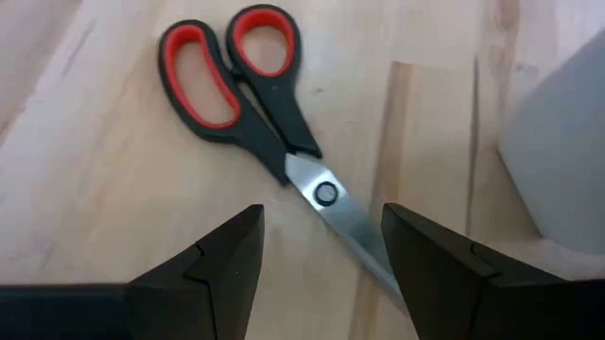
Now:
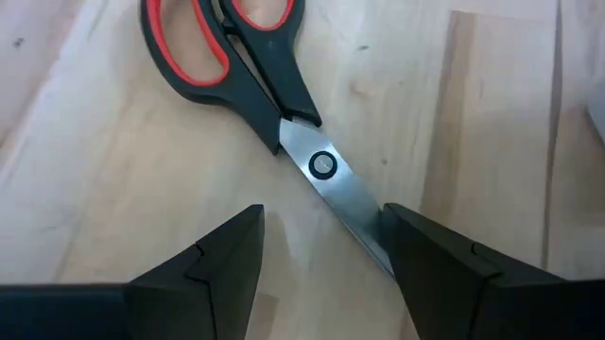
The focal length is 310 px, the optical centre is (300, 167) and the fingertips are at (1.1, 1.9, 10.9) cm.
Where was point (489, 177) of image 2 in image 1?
[422, 202]
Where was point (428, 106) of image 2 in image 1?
[373, 141]
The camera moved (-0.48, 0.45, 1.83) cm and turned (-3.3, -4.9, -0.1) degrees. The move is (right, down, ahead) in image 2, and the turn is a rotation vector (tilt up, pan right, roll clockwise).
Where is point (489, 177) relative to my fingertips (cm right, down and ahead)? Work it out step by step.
In image 1: (422, 202)
Lens distortion: small
With the camera's turn undone = (422, 202) rotated by (3.3, 4.9, 0.1) degrees = (453, 185)
Shift in x = 453 - 489 = -36 px
Pixels from centre = 453 - 300 = 153 px
Depth = (focal length * move right - pixels from centre * move ahead) / shift = (310 * (-0.48) - 153 * 1.83) / (-36) = (-148.8 - 279.99) / (-36) = -428.79 / (-36) = 11.9 cm
Right of the camera = (x - centre x) * depth / focal length = (489 - 300) * 11.9 / 310 = 7.3 cm
Down from the camera = (y - centre y) * depth / focal length = (177 - 167) * 11.9 / 310 = 0.4 cm
From the fingertips = (right, down, depth) - fingertips = (7.3, 0.4, 11.9) - (1.1, 1.9, 10.9) = (6.2, -1.5, 1.0) cm
Would the fingertips close on that exact spot? no
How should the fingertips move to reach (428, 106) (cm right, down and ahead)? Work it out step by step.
In image 1: (373, 141)
Lens distortion: small
With the camera's turn undone = (373, 141) rotated by (3.3, 4.9, 0.1) degrees = (402, 122)
Shift in x = 402 - 428 = -26 px
Pixels from centre = 402 - 300 = 102 px
Depth = (focal length * move right - pixels from centre * move ahead) / shift = (310 * (-0.48) - 102 * 1.83) / (-26) = (-148.8 - 186.66) / (-26) = -335.46 / (-26) = 12.9 cm
Right of the camera = (x - centre x) * depth / focal length = (428 - 300) * 12.9 / 310 = 5.3 cm
Down from the camera = (y - centre y) * depth / focal length = (106 - 167) * 12.9 / 310 = -2.5 cm
From the fingertips = (right, down, depth) - fingertips = (5.3, -2.5, 12.9) - (1.1, 1.9, 10.9) = (4.2, -4.4, 2.0) cm
Would the fingertips close on that exact spot? no
